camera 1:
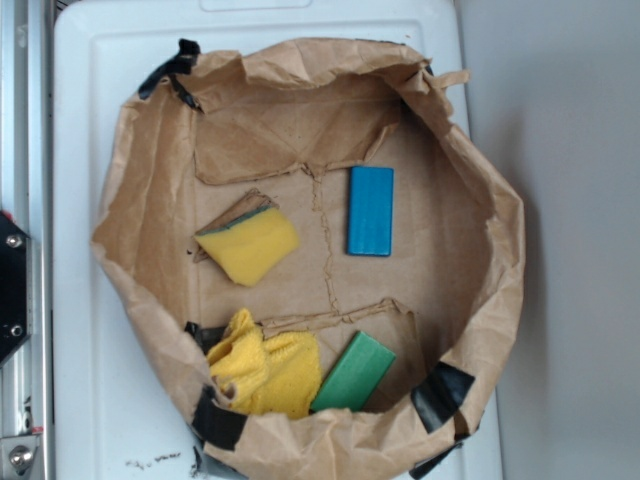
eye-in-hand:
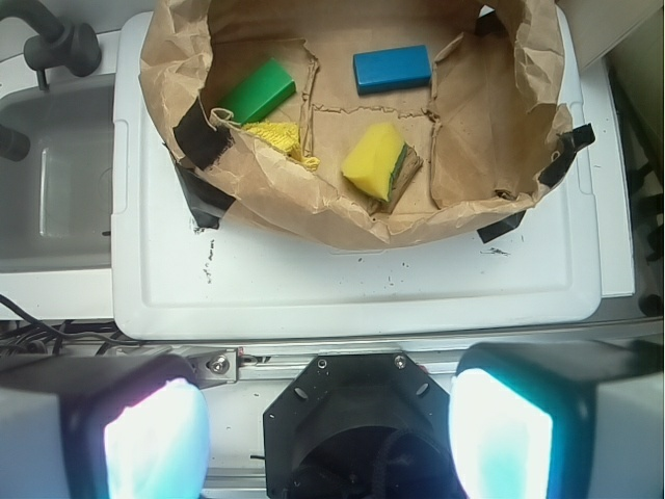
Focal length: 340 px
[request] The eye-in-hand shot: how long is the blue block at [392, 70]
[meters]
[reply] 0.063 m
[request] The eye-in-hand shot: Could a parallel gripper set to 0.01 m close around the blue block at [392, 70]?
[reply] no
